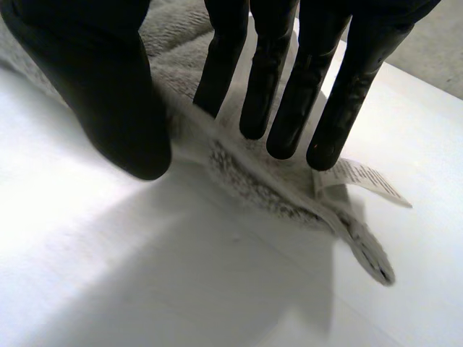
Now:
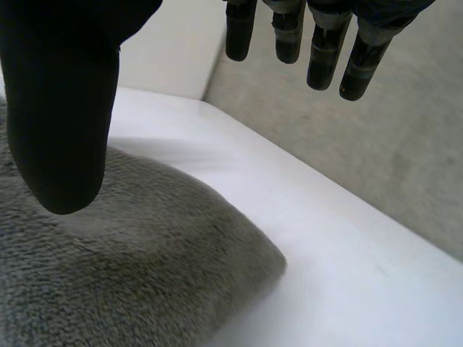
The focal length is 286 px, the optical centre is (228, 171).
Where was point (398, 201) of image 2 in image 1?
out of view
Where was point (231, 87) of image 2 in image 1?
out of view
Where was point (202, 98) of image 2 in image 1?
out of view
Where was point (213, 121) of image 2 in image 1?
out of view
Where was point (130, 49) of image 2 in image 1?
out of view
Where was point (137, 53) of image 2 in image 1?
out of view
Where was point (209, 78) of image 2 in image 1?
out of view
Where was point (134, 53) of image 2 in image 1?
out of view
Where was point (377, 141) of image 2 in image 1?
out of view
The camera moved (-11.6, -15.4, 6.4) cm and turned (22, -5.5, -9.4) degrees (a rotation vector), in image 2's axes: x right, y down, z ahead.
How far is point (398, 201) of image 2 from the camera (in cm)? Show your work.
In image 1: out of view, so can't triangulate
Depth by eye ~ 58.2 cm
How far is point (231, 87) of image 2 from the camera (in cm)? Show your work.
In image 1: out of view, so can't triangulate
Depth by eye ~ 86.4 cm
